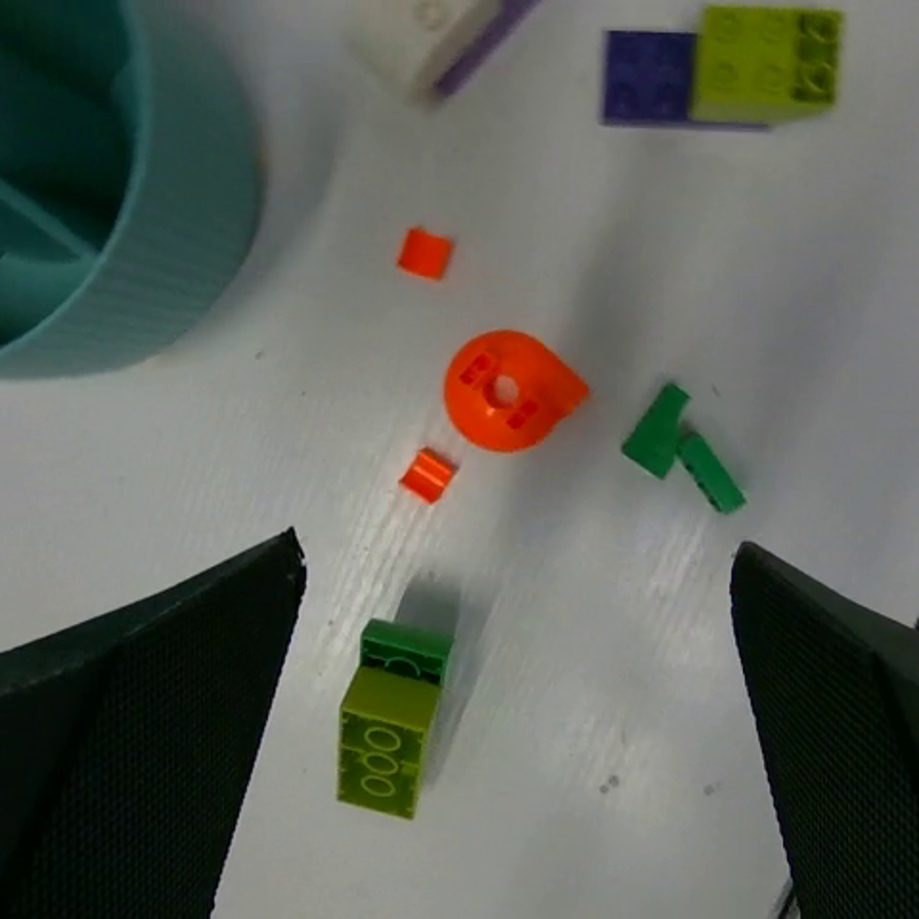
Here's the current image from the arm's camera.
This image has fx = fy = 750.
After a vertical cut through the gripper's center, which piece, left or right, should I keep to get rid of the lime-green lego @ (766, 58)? Left.
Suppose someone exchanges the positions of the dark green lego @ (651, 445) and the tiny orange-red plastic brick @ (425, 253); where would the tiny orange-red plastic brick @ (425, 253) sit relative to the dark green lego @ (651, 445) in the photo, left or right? Right.
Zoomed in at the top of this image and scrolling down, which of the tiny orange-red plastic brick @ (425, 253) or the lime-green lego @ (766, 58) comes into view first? The lime-green lego.
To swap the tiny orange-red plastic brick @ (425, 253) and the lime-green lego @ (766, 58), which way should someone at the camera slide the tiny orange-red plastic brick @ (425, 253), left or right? Right.
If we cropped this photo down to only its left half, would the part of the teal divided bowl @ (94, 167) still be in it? Yes.
